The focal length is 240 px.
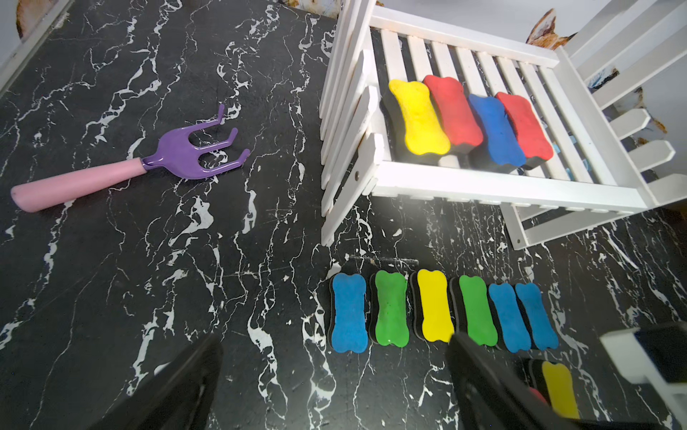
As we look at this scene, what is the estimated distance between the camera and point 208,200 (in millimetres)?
277

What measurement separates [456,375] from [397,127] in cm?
14.9

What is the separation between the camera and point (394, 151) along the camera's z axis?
0.601 feet

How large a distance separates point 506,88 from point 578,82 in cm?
8.7

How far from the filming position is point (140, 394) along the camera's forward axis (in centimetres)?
6.6

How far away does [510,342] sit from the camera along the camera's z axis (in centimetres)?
27.3

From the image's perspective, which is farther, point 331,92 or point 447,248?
point 447,248

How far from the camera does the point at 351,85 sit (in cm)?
19.4

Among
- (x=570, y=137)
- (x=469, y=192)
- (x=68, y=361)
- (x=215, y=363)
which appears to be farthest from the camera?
(x=570, y=137)

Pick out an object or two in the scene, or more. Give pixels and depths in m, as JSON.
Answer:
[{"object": "pink handle", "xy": [111, 175], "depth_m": 0.251}, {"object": "white slatted shelf", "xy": [502, 190], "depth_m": 0.182}]

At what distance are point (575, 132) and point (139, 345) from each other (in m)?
0.477

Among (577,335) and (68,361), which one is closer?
(68,361)

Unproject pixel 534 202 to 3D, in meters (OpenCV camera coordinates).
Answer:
(0.161, -0.005, 0.195)

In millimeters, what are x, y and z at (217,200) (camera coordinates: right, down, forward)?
(-138, -11, 279)

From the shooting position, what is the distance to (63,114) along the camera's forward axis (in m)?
0.279

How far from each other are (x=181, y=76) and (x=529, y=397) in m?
0.441

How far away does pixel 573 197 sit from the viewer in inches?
7.77

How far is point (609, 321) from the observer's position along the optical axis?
338mm
